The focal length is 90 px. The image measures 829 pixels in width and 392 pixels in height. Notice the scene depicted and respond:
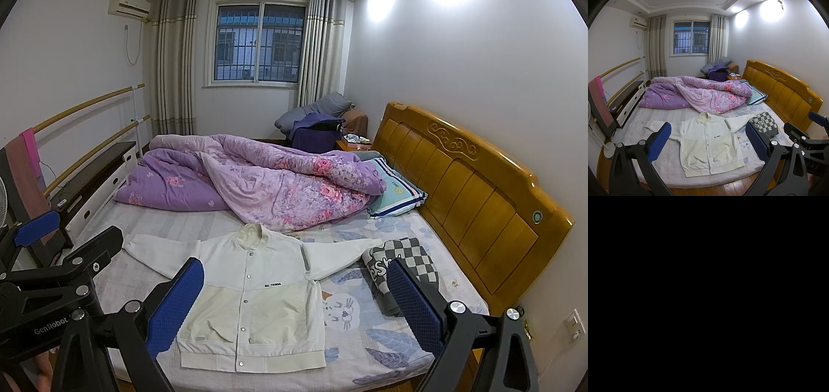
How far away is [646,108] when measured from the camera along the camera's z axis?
41.27 inches

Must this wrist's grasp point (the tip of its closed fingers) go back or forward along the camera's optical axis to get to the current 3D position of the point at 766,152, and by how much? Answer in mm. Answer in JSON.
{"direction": "back", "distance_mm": 68}

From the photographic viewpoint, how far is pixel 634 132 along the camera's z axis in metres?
0.699

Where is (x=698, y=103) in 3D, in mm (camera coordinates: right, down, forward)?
(-131, 75, 1154)

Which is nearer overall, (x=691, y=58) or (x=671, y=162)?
(x=671, y=162)

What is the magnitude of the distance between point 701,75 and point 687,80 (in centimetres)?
183.4

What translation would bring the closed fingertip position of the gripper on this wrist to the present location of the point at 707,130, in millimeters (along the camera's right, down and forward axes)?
(-12, 292, 762)

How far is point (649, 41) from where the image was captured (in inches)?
91.15

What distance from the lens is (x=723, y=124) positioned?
3.176 ft

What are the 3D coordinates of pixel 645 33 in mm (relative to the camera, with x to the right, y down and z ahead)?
(-2232, -2265, 2100)

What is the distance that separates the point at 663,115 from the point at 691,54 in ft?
8.699

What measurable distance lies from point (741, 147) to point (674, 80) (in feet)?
4.762

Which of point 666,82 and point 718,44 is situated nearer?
point 666,82

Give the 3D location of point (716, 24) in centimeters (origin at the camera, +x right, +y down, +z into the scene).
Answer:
(27.1, -250.1, 249.6)

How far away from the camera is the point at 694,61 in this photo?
313.3cm

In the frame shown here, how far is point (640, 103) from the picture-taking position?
1.051 meters

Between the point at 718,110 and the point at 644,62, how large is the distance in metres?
3.154

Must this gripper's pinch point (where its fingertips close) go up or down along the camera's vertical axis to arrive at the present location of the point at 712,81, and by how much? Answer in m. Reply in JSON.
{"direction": "up", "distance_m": 0.278}

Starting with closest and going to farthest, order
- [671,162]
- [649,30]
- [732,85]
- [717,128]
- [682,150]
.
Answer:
[671,162] < [682,150] < [717,128] < [732,85] < [649,30]

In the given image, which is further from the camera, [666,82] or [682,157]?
[666,82]

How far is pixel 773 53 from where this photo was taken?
118.4 cm

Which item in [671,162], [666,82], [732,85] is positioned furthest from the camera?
[666,82]

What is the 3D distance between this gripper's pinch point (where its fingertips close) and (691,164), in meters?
0.638

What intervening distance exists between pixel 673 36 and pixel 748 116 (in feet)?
10.900

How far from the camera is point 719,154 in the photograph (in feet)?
2.142

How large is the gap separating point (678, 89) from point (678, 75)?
84.46 inches

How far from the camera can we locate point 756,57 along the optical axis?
5.483 ft
